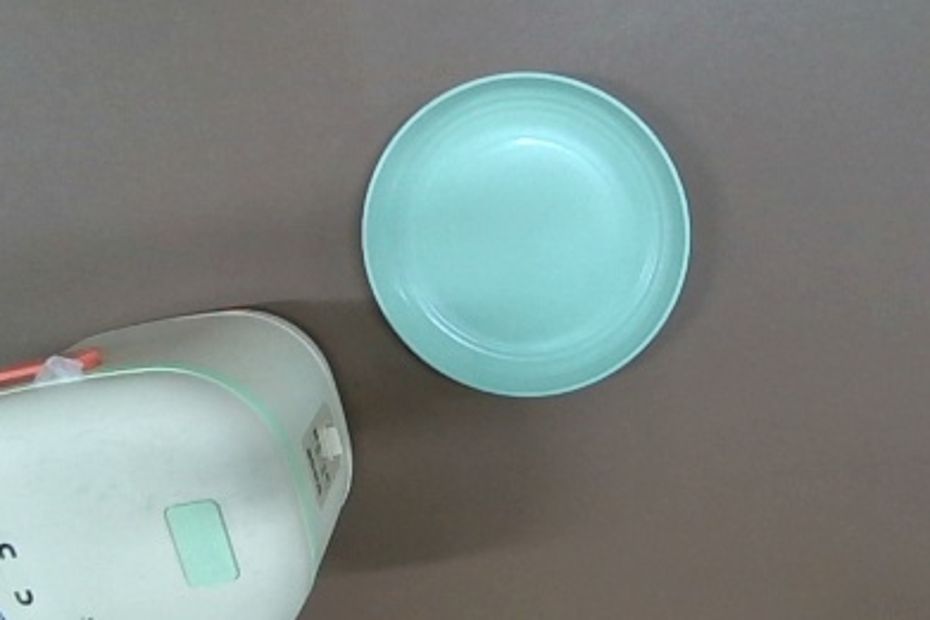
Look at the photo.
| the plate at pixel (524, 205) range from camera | 57.0 cm |
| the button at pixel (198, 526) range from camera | 43.5 cm |
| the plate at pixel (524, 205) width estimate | 19.8 cm |
